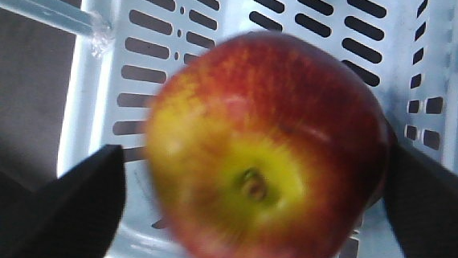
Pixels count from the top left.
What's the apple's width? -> roughly 6.7cm
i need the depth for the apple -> 10.9cm or so.
